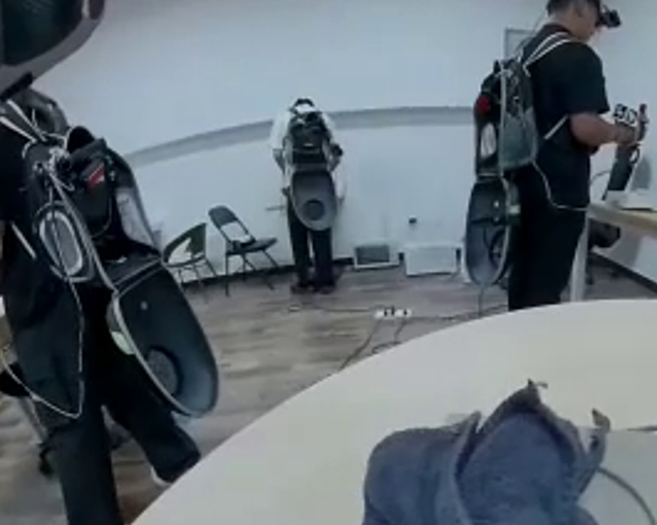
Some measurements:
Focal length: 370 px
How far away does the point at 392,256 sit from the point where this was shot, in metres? 3.725 m.
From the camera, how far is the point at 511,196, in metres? 1.299 m.
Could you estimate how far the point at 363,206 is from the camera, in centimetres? 372.1 cm.
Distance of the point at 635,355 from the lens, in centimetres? 26.6 cm.
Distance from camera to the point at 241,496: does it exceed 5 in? Yes.
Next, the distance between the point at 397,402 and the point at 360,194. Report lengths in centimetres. 350.5 cm.
